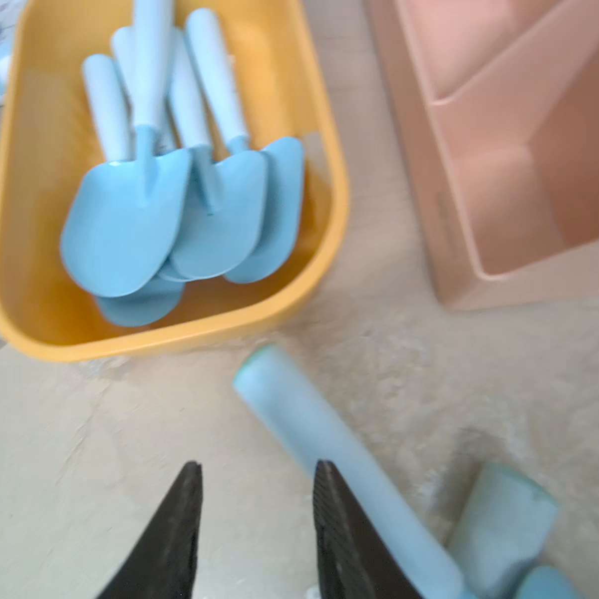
Gripper needs to face the yellow box at (6, 207). What's the shift across and up/down? left 12.6 cm, up 5.0 cm
Please report the left/right offset of the pale blue shovel handle at (301, 416) from the gripper. right 1.6 cm
if the hand moves 5.6 cm straight ahead, does it still fall short of the pale blue shovel handle at (301, 416) nope
What forward advance puts the fingertips level with the yellow box at (6, 207)? 10.4 cm
